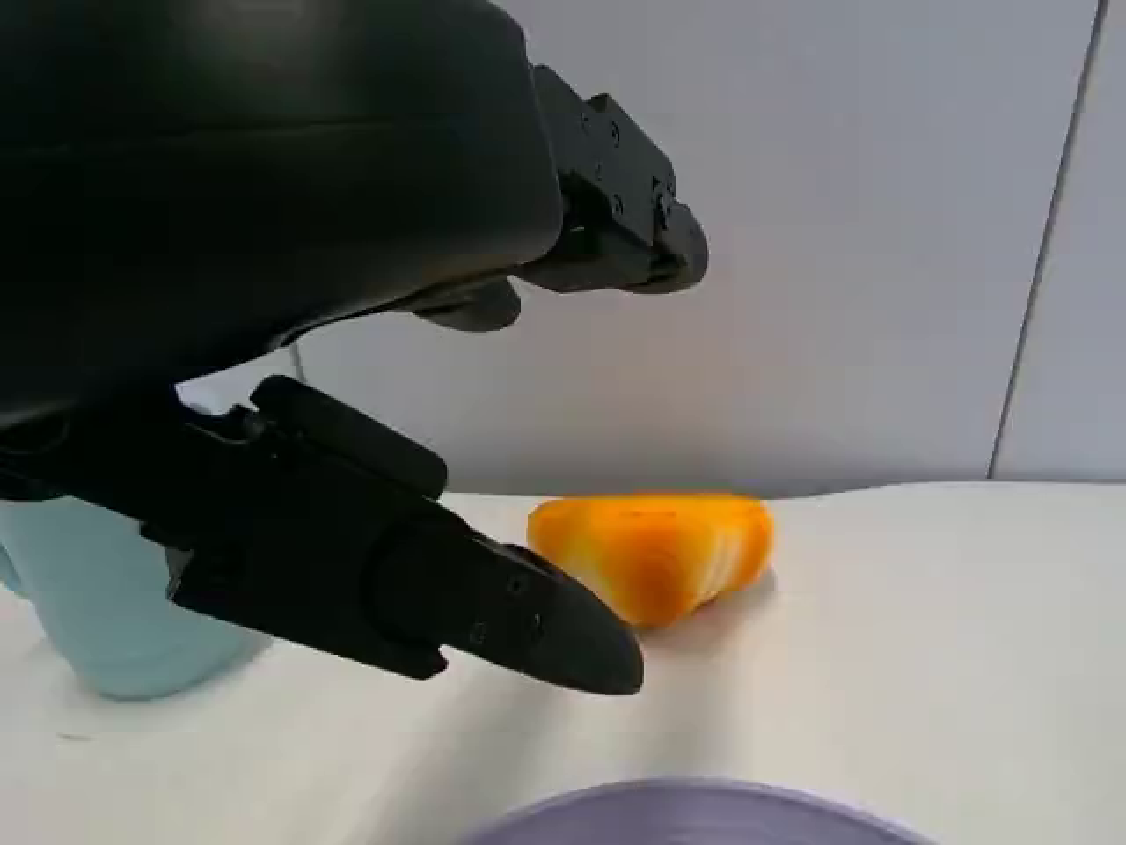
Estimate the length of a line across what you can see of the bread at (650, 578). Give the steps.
True size ≈ 5.0 cm
Opposite edges: (650, 495), (650, 625)
Size in the image = 625 - 495 = 130 px
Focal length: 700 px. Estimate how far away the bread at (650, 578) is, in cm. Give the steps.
Distance = focal length · true size / size in the image = 700 · 5.0 / 130 = 26.9 cm
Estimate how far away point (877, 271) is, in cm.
35.2
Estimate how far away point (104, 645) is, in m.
0.251
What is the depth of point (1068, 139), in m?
0.313
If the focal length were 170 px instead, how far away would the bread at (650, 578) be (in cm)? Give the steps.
Distance = focal length · true size / size in the image = 170 · 5.0 / 130 = 6.5 cm
